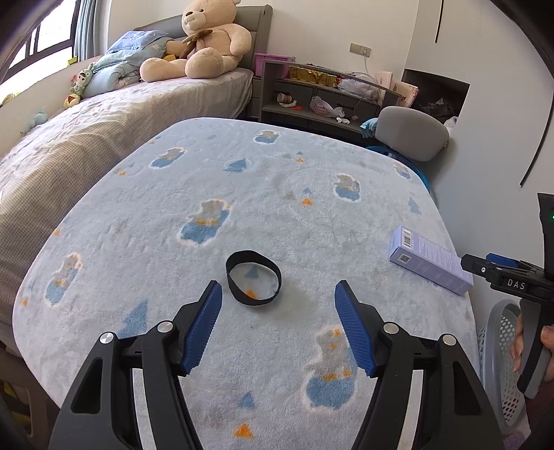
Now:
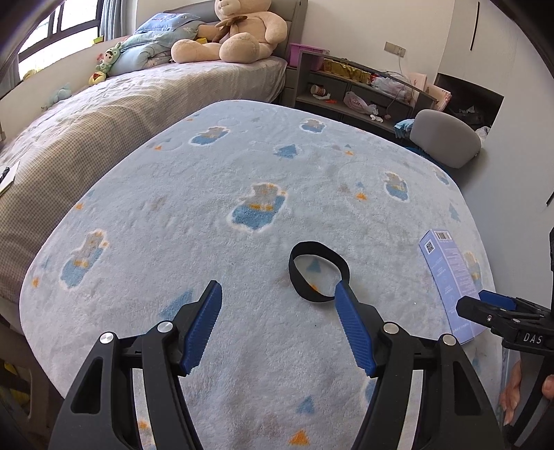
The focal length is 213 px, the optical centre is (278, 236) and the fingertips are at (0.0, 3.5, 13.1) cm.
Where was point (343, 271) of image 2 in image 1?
[278, 276]
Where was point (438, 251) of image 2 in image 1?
[392, 247]
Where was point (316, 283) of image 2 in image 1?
[253, 289]
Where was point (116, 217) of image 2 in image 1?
[87, 241]
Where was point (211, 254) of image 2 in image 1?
[162, 268]
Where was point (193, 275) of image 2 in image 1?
[148, 287]
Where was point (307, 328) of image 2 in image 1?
[244, 329]
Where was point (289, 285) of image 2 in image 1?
[227, 291]
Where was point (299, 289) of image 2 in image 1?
[236, 295]
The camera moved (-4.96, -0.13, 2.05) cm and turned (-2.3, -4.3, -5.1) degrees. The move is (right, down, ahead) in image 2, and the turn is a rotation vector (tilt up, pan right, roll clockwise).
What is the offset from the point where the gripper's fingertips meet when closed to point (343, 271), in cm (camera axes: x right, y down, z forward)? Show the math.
In image 1: (278, 276)
Lens distortion: small
Without the rotation = (278, 276) rotated by (2.3, 4.3, 5.1) degrees = (291, 268)
Disparity in x = 291 - 343 = -52 px
Pixels from centre = 291 - 278 = 13 px
Depth = (focal length * move right - pixels from centre * move ahead) / disparity = (213 * (-4.96) - 13 * 2.05) / (-52) = (-1056.48 - 26.65) / (-52) = -1083.13 / (-52) = 20.8 cm
Right of the camera: about 6.6 cm
Down from the camera: about 3.6 cm
From the fingertips = (right, down, depth) - fingertips = (6.6, 3.6, 20.8) - (0.0, 3.5, 13.1) = (6.6, 0.1, 7.7) cm
Between the fingers? no
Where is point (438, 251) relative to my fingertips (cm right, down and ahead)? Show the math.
In image 1: (392, 247)
Lens distortion: too large to triangulate
Depth: about 22.0 cm
Right of the camera: about 20.9 cm
Down from the camera: about 1.9 cm
From the fingertips = (right, down, depth) - fingertips = (20.9, 1.9, 22.0) - (0.0, 3.5, 13.1) = (20.9, -1.6, 8.9) cm
Between the fingers? no
